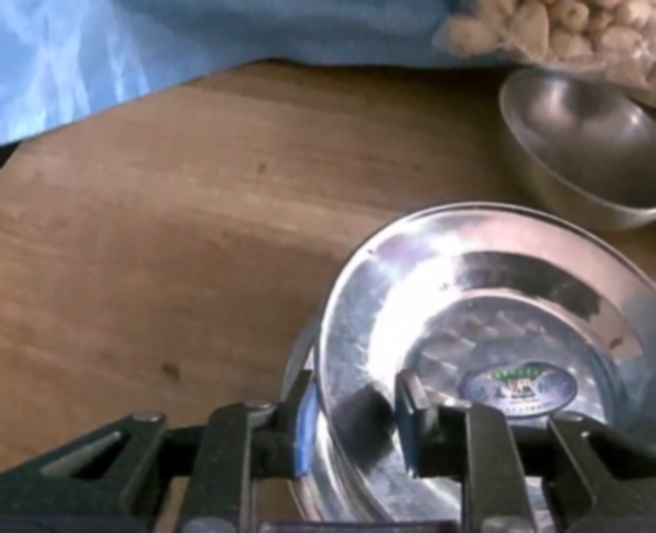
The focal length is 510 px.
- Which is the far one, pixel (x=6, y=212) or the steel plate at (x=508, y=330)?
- pixel (x=6, y=212)
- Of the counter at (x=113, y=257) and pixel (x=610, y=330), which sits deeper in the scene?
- the counter at (x=113, y=257)
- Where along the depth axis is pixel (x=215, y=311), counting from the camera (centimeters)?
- 23.8 cm
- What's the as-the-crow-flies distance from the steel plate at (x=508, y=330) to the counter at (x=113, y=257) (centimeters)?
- 19.4 cm
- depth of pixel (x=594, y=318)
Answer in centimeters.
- 18.4 cm
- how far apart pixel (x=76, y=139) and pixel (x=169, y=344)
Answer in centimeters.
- 16.4 cm
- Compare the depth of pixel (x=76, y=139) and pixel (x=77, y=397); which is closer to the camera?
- pixel (x=77, y=397)
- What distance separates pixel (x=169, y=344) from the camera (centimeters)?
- 22.6 cm
